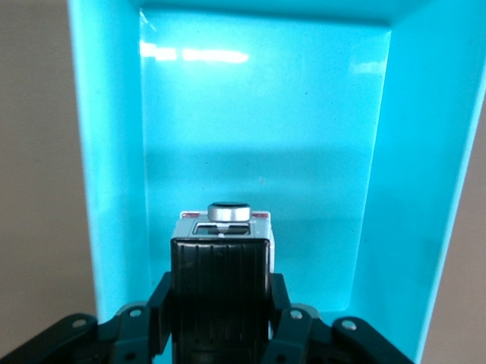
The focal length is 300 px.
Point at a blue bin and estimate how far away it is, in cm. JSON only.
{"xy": [328, 114], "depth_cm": 27.3}
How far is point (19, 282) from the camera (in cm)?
28.4
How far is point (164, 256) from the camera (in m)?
0.288
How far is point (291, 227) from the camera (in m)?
0.298
